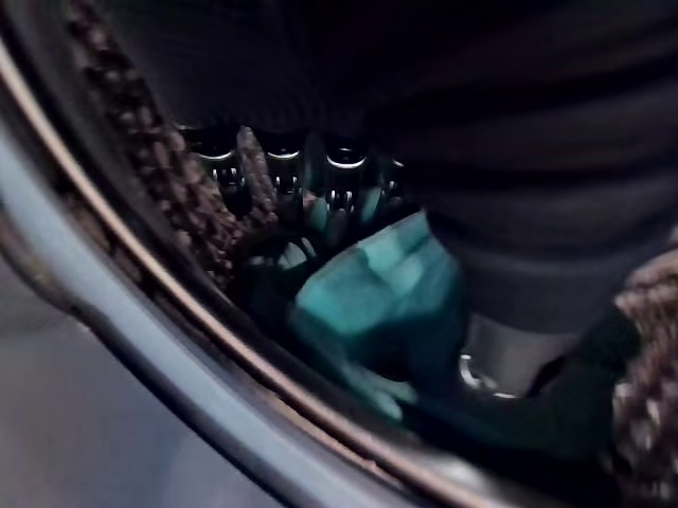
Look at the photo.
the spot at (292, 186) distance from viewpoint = 6.2 centimetres
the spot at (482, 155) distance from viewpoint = 6.5 centimetres
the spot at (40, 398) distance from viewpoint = 6.4 centimetres
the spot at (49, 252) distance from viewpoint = 7.2 centimetres
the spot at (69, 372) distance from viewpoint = 6.3 centimetres
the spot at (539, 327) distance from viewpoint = 7.5 centimetres
